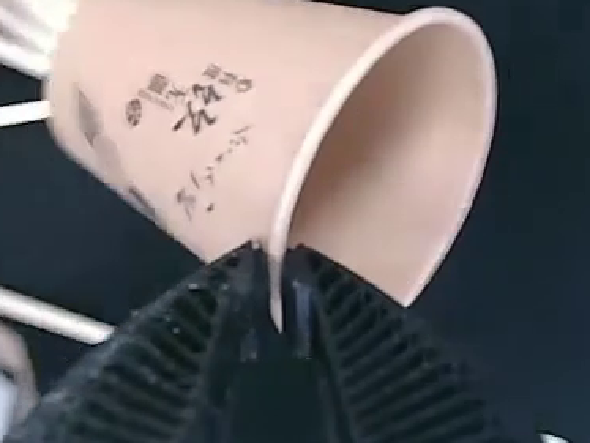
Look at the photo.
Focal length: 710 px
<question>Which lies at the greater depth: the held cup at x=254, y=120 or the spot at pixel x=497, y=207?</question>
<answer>The spot at pixel x=497, y=207.</answer>
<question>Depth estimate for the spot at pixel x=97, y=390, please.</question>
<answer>Roughly 99 millimeters.</answer>
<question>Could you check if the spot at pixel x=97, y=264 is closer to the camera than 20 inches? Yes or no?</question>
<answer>Yes.</answer>
